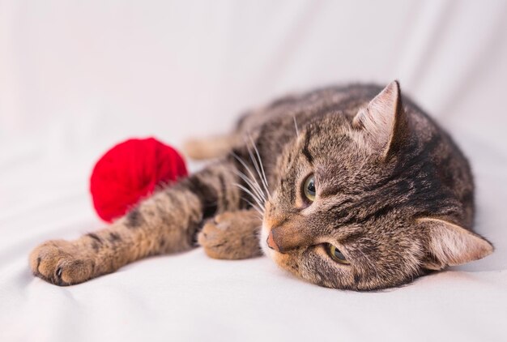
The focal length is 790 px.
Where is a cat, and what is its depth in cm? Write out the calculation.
Location: (304, 198)
Opposite edges: (32, 253), (470, 172)
Size in the image = √((470 − 32)² + (253 − 172)²) = 445 px
Actual size ≈ 29.0 cm
Depth = focal length × actual size / size in the image = 790 × 29.0 / 445 = 51.5 cm
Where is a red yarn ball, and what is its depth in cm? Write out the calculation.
Location: (132, 175)
Opposite edges: (93, 199), (174, 149)
Size in the image = √((174 − 93)² + (199 − 149)²) = 95 px
Actual size ≈ 7.0 cm
Depth = focal length × actual size / size in the image = 790 × 7.0 / 95 = 58.2 cm
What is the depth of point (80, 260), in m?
0.52
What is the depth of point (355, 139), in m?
0.51
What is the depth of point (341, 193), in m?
0.49
